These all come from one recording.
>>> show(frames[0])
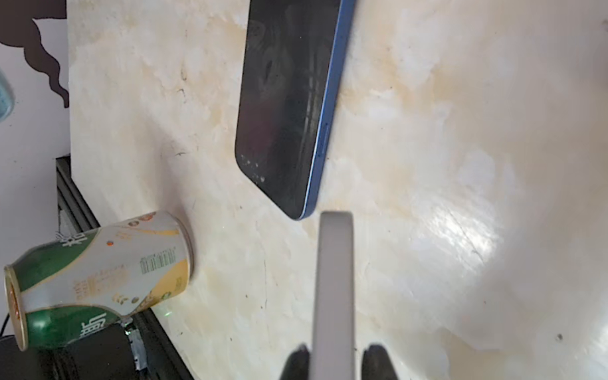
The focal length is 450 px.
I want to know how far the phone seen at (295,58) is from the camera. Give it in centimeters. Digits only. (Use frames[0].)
21.7
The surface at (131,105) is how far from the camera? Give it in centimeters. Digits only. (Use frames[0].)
41.7
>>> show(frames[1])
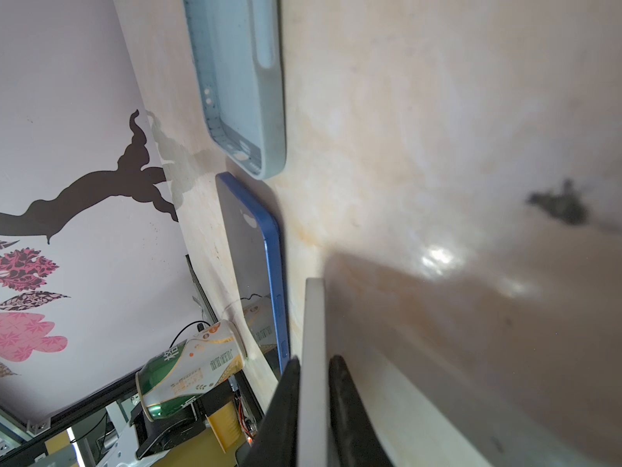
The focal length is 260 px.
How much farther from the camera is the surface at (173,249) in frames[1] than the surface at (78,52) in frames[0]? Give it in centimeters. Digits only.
14.0
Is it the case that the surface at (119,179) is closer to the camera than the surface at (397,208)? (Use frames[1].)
No.
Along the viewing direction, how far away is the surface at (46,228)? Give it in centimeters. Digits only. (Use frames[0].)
72.9
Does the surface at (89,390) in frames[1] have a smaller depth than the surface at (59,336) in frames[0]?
No.
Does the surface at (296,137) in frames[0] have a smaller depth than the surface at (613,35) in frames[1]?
No.
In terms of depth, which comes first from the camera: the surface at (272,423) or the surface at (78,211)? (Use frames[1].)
surface at (272,423)
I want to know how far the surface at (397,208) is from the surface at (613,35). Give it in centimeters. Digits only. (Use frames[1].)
4.3
